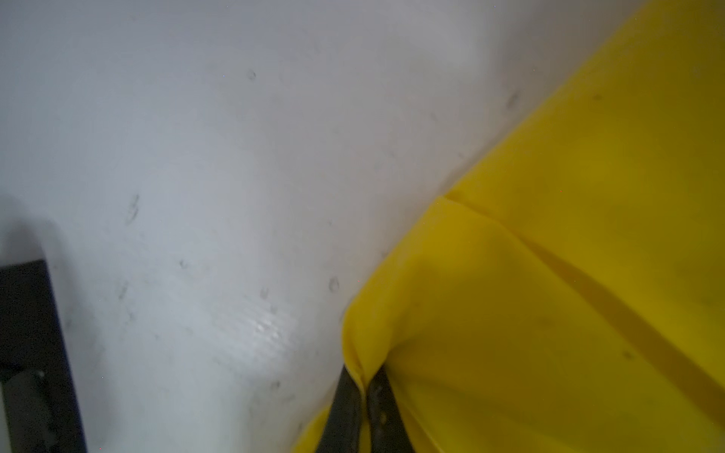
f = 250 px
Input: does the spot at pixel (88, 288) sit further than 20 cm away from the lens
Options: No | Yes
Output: No
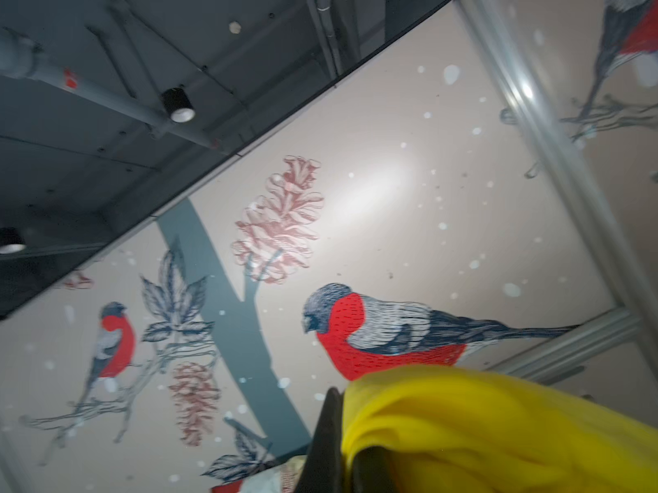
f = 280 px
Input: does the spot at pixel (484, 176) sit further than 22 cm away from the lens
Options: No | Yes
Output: Yes
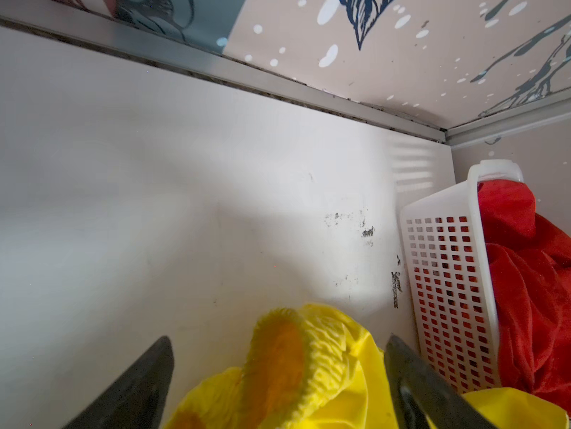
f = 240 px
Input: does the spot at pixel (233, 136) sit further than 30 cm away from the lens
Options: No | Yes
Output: No
